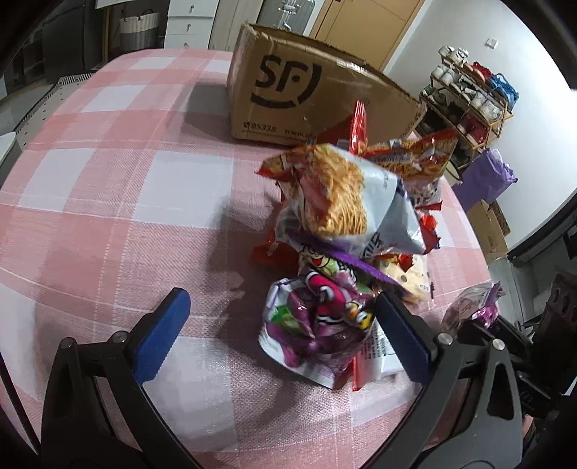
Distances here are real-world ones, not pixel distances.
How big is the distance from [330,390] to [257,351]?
6.9cm

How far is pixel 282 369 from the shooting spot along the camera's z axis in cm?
14.2

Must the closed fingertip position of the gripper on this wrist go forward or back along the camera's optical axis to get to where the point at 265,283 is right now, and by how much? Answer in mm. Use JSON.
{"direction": "forward", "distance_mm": 43}

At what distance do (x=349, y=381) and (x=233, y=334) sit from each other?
0.344 feet

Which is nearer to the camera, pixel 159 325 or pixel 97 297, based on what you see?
pixel 159 325

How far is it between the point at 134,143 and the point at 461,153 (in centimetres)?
200.8

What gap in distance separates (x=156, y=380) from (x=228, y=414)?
0.183ft

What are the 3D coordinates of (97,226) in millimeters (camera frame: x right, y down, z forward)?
(-162, -3, 147)

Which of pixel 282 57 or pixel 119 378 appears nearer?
pixel 119 378

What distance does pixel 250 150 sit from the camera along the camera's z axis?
0.820ft

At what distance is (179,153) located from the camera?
0.216 m

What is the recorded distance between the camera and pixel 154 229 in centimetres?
16.6

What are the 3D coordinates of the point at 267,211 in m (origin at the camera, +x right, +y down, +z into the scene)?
(-0.014, -0.017, 0.211)

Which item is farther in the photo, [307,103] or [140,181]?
[307,103]

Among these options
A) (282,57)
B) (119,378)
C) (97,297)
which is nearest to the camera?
(119,378)

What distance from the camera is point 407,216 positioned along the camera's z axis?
0.108m

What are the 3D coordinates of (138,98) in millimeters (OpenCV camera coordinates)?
(-225, -207, 251)

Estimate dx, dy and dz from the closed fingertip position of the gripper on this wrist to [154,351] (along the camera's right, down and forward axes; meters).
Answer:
(-0.051, 0.014, -0.062)

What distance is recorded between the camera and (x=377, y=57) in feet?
6.415

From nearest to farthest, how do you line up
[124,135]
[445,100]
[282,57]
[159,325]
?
1. [159,325]
2. [282,57]
3. [124,135]
4. [445,100]

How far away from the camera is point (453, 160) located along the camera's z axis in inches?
50.73

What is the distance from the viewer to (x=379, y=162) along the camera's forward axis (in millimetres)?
143

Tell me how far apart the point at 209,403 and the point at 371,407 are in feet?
0.450

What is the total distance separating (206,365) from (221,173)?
6.98 inches

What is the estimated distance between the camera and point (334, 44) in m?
1.806

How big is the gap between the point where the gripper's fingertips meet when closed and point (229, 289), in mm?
52

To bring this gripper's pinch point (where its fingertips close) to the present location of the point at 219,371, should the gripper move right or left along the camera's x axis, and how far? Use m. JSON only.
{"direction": "left", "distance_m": 0.044}
